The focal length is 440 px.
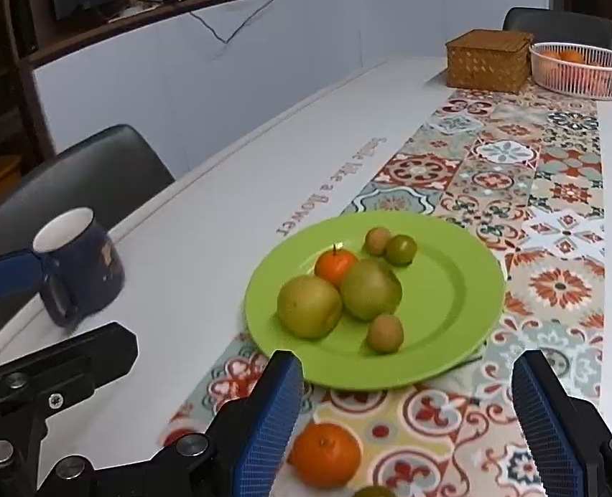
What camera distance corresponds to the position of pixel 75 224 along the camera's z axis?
0.446m

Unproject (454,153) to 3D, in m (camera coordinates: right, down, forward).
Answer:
(0.208, -0.137, 0.595)

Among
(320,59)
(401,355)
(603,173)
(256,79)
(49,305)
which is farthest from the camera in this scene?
(320,59)

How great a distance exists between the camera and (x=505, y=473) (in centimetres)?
23.0

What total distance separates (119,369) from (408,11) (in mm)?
2077

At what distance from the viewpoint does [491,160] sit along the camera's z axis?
1.849 ft

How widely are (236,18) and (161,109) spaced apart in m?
0.413

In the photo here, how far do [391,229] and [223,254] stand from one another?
0.186 m

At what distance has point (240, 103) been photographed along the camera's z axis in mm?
1441

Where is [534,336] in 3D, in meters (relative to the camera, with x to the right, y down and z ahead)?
(0.177, 0.072, 0.312)

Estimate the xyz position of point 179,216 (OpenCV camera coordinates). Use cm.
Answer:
(-17.3, -4.2, 58.1)

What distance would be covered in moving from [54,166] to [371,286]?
52.2cm

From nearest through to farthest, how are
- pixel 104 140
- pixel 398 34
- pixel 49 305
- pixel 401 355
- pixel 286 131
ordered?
1. pixel 401 355
2. pixel 49 305
3. pixel 104 140
4. pixel 286 131
5. pixel 398 34

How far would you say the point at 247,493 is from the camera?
0.079 m

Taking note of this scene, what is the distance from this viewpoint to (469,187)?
51.3cm

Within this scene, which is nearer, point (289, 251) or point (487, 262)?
point (487, 262)

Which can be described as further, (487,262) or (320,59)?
(320,59)

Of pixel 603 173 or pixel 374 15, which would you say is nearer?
pixel 603 173

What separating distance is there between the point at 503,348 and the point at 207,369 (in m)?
0.239

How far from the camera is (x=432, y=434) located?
10.52 inches

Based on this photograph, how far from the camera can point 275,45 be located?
1.503m

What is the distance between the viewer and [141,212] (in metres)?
0.603

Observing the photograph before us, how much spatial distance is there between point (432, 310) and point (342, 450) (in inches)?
6.11
